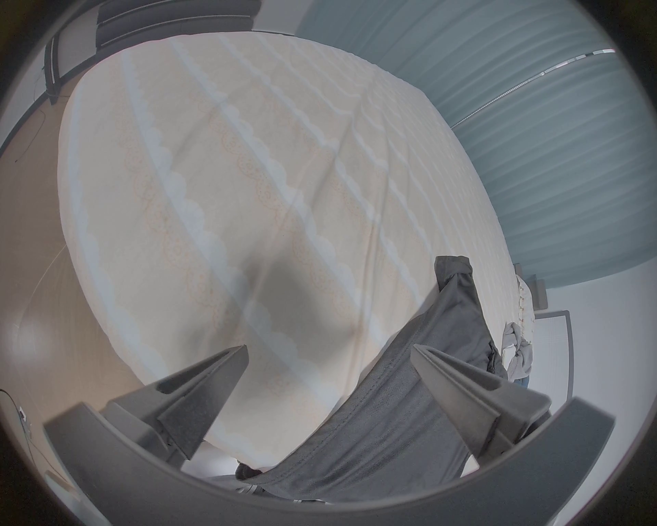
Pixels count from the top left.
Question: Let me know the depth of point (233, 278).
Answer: Roughly 11 centimetres from the viewpoint.

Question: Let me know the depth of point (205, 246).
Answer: Roughly 10 centimetres from the viewpoint.

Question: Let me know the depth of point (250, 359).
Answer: Roughly 10 centimetres from the viewpoint.

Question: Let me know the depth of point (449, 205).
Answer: Roughly 32 centimetres from the viewpoint.

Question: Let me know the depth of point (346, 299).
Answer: Roughly 15 centimetres from the viewpoint.

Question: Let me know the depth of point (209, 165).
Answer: Roughly 11 centimetres from the viewpoint.

